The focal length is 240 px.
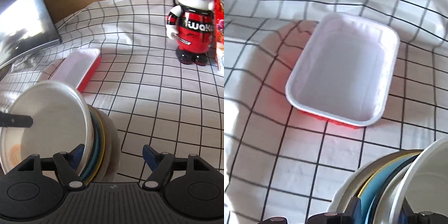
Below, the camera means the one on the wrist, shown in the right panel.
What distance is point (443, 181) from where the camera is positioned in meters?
0.171

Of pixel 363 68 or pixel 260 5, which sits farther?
pixel 260 5

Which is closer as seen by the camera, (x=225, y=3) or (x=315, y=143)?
(x=315, y=143)

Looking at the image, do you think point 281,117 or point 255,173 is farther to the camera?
point 281,117

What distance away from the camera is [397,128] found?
0.310 meters

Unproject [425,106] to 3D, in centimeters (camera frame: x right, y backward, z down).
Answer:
(12.5, -33.1, -0.9)

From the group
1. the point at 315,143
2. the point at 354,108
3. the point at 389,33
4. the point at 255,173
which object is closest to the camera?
the point at 255,173

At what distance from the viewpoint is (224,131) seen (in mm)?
258

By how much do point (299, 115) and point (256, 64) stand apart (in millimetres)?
85

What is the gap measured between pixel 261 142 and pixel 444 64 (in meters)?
0.308

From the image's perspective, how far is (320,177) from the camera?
26.7 centimetres

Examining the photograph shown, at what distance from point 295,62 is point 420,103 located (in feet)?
0.603

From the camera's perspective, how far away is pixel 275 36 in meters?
0.320

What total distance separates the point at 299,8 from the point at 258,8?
0.256ft

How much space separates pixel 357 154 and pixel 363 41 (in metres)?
0.183

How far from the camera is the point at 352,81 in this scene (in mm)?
338

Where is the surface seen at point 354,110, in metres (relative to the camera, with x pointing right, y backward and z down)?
(0.023, -0.315, -0.002)

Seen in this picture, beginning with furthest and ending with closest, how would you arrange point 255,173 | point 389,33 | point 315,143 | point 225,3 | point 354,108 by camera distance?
point 225,3 → point 389,33 → point 354,108 → point 315,143 → point 255,173

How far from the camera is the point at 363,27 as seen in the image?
14.17 inches

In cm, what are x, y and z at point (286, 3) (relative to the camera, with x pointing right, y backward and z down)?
(-9.0, -38.5, -18.5)

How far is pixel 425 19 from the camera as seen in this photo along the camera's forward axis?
36.3cm

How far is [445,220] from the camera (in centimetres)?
8.5

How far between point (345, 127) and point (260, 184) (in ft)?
0.400
